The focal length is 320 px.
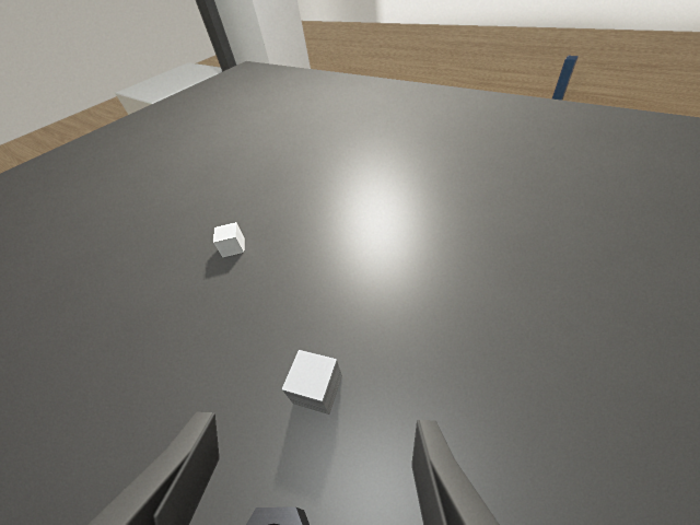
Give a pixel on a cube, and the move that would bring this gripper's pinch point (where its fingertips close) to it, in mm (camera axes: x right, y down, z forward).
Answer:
(313,382), offset (-11, 10, 86)

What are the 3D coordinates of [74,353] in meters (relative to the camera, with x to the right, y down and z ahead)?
(-0.243, 0.081, 0.281)

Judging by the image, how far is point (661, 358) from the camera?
0.218 meters

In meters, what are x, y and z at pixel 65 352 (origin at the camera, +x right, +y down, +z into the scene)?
(-0.254, 0.080, 0.283)

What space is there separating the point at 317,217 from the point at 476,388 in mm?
237

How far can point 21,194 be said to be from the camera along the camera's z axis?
1.610ft

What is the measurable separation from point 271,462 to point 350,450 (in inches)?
2.03

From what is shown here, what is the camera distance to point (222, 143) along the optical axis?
52.1 cm

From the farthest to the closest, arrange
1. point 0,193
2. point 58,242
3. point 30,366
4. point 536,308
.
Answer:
point 0,193, point 58,242, point 30,366, point 536,308

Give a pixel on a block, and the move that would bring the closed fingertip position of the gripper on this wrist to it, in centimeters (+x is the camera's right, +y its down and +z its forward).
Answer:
(229, 240), offset (-11.1, -9.1, 20.3)

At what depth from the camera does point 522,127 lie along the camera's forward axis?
441 mm

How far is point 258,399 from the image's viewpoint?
233 mm

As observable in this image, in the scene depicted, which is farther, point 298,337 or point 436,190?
point 436,190

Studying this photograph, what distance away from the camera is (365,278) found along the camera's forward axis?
29.7 centimetres

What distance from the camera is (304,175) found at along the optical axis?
427mm

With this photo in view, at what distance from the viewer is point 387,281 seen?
29.1cm

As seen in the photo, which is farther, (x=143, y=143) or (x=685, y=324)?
(x=143, y=143)

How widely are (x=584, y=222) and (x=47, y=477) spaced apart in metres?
0.482
